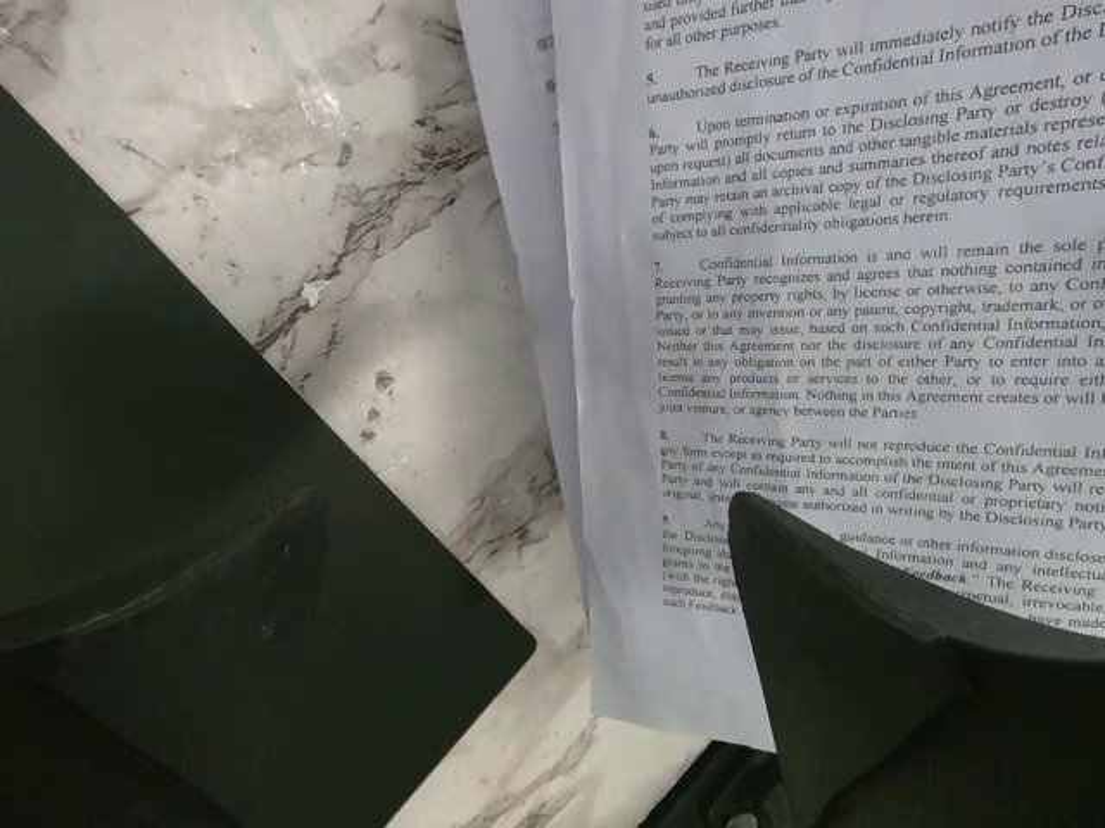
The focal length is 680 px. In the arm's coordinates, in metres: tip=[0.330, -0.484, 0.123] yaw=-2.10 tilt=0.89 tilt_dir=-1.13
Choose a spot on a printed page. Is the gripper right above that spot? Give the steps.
Printed page: at (829, 259)
Where the gripper would land: (372, 436)
Offset right in the picture: about 0.074 m
Offset up in the picture: about 0.055 m
Picture right, in the arm's axes = (cos(yaw), sin(yaw)) = (cos(-2.10), sin(-2.10)) = (-0.505, -0.863)
Picture up, in the arm's axes = (-sin(yaw), cos(yaw)) = (0.863, -0.505)
Move = offset right * picture right + offset up * picture up = 0.074 * (-0.505, -0.863) + 0.055 * (0.863, -0.505) = (0.010, -0.092) m
Target = tip + move = (0.330, -0.484) + (0.010, -0.092) = (0.340, -0.576) m
Distance to move = sqrt(0.010^2 + (-0.092)^2) = 0.093 m
Lined up (within 0.02 m)? 0.093 >= 0.02, so no
